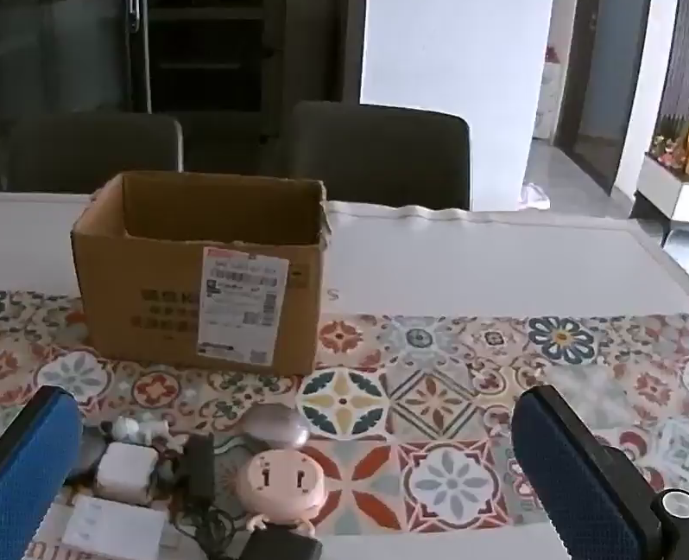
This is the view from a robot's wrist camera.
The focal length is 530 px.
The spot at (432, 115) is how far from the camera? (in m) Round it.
It's roughly 1.01 meters from the lens.
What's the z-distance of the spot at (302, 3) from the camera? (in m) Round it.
Approximately 1.61 meters.
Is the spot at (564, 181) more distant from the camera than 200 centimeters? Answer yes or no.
Yes
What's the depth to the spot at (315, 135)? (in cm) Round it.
About 101 centimeters from the camera.
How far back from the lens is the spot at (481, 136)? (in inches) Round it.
Looks like 67 inches.
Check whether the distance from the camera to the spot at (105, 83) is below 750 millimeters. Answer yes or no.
No
